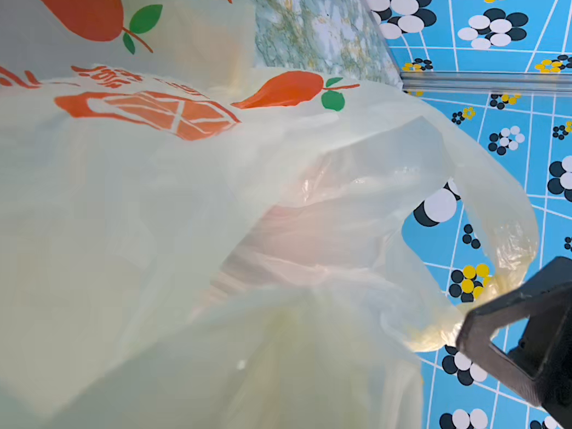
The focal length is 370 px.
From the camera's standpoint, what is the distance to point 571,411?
6.04 inches

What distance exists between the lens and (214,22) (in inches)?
10.07

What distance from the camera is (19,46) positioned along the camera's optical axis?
0.677ft

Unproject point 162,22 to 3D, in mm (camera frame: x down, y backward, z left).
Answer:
(-112, -241, 74)

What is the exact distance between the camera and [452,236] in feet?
2.584

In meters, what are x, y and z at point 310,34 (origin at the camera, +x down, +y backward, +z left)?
(-0.238, -0.501, -0.036)

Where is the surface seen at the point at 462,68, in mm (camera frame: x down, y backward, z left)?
(-323, -777, -413)

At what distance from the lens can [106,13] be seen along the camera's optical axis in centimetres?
22.6

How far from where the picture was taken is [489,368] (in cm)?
14.2

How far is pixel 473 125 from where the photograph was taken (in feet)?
2.604

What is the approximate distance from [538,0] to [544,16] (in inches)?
1.61

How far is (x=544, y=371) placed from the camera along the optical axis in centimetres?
15.3

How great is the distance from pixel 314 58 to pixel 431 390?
678 mm

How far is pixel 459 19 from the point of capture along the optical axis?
62.9cm
